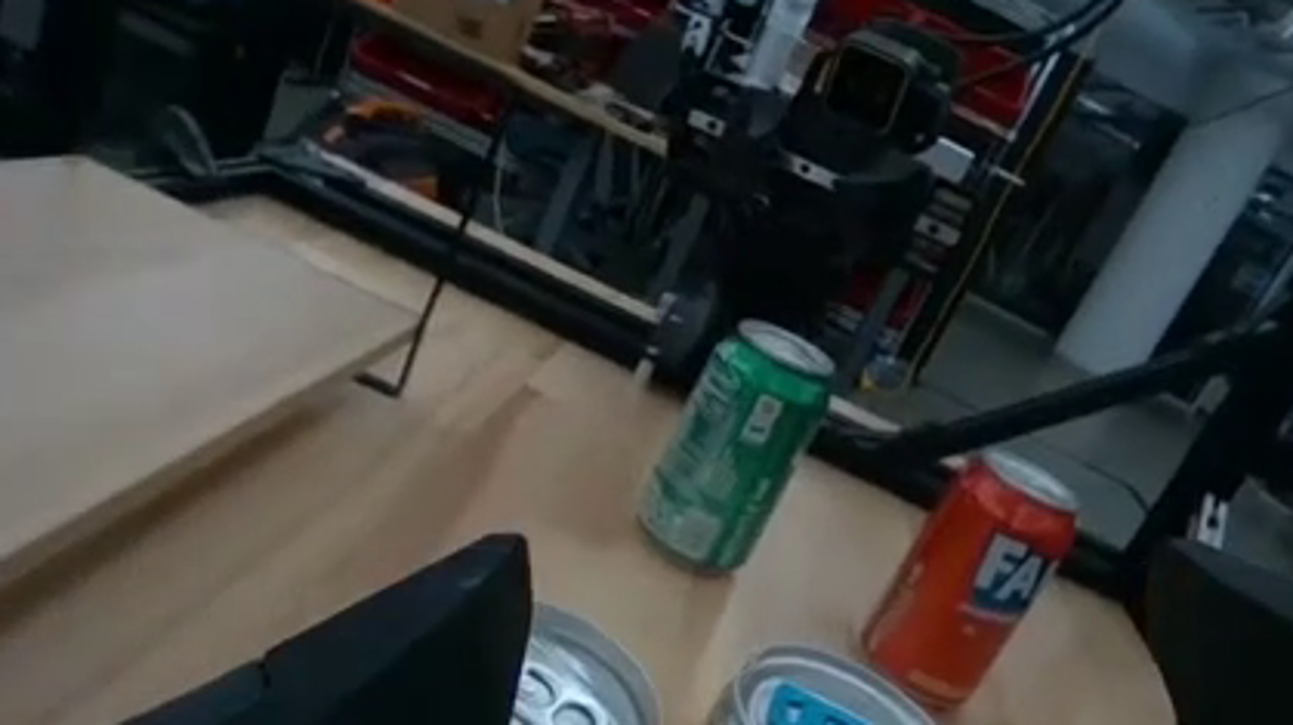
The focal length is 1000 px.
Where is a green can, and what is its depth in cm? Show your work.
Location: (757, 405)
Edges: (682, 420), (790, 473)
Size in the image = √((790 − 682)² + (473 − 420)²) = 120 px
True size ≈ 6.0 cm
Distance = focal length × true size ÷ size in the image = 1000 × 6.0 ÷ 120 = 50.0 cm
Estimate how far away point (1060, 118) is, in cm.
475.9
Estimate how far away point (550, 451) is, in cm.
56.7
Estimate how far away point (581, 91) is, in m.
2.890
